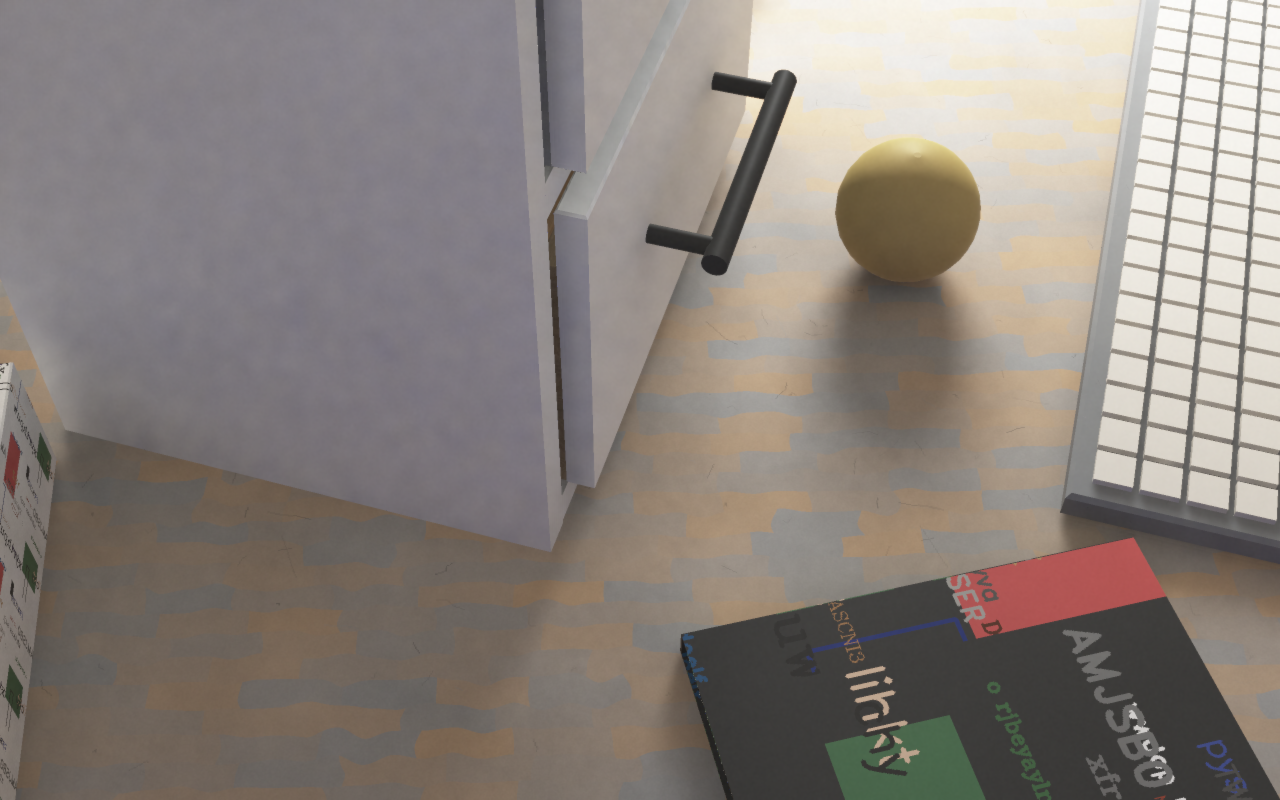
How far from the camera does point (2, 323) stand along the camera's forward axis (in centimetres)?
71.9

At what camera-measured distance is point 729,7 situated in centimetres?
68.8

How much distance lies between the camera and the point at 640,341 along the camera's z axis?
662mm

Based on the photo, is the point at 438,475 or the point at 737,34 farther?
the point at 737,34

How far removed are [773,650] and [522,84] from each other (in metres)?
0.246

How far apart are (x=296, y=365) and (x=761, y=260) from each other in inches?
9.86

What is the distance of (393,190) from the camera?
50.6 cm

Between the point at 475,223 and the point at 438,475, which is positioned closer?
the point at 475,223

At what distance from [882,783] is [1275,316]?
0.302 meters

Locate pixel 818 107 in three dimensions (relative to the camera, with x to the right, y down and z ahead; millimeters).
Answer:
(94, -154, 824)

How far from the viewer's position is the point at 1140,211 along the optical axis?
2.459 ft

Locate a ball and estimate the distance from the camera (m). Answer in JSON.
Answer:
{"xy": [908, 209], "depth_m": 0.691}

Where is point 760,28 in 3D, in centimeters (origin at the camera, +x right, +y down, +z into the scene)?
(6.7, -20.6, 86.9)

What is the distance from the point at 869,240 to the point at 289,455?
0.892ft

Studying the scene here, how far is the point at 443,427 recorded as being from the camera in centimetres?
59.6

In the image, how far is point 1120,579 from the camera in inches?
24.24

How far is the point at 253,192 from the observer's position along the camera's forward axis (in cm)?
52.7

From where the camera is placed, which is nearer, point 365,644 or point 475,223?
point 475,223
